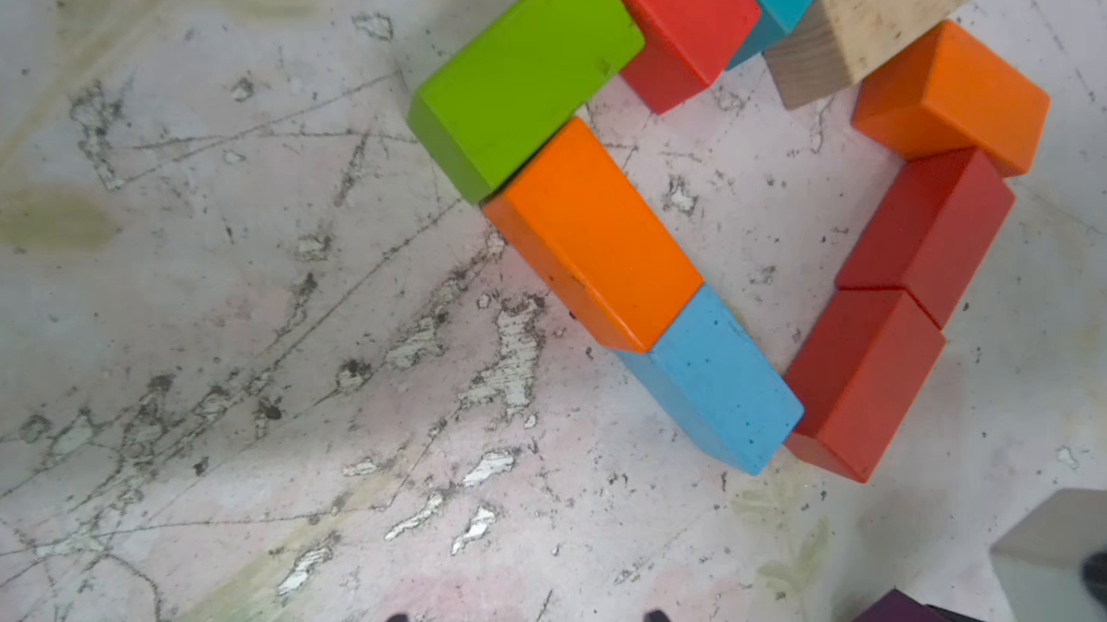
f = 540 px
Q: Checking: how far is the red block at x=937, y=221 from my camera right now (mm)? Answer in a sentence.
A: The red block at x=937, y=221 appears at a camera distance of 189 mm.
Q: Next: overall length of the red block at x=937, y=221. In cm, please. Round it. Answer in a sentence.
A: The estimate for the length of the red block at x=937, y=221 is 6 cm.
